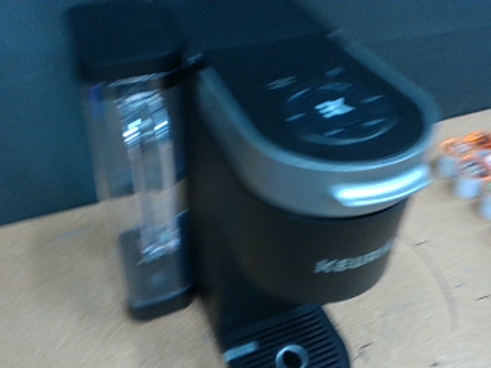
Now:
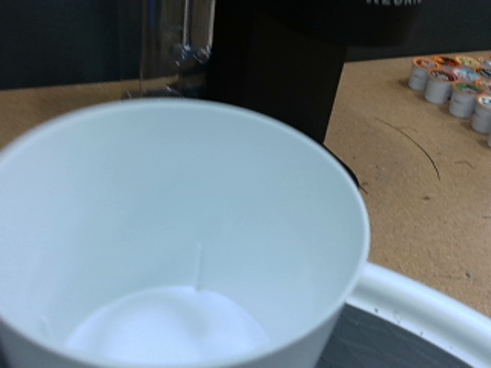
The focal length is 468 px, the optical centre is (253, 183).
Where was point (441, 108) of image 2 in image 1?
[473, 204]
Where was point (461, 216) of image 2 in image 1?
out of view
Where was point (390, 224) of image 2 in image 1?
out of view
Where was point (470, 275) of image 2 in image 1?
out of view
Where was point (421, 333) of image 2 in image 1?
out of view
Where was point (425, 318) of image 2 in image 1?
out of view
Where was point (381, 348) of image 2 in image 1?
out of view
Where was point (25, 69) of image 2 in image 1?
[22, 204]
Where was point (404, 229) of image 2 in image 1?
out of view
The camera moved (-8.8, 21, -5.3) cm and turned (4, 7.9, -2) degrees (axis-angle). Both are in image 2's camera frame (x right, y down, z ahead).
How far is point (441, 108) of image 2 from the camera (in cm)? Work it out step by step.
Same point in image 1: (473, 204)
Lens distortion: small
Without the rotation = (473, 204) rotated by (-4, -7.9, 2) degrees = (398, 241)
Parallax in y = 241 − 108 = 133 px
Pixels from centre = 241 − 183 = 58 px
Depth = (focal length × move down − pixels from centre × move ahead) / parallax = (468 × 21 − 58 × (-5.3)) / 133 = (9828 − (-307.4)) / 133 = 10135.4 / 133 = 76.2 cm
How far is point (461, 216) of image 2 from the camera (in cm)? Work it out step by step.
Same point in image 1: out of view, so can't triangulate
Depth by eye ≈ 52.8 cm
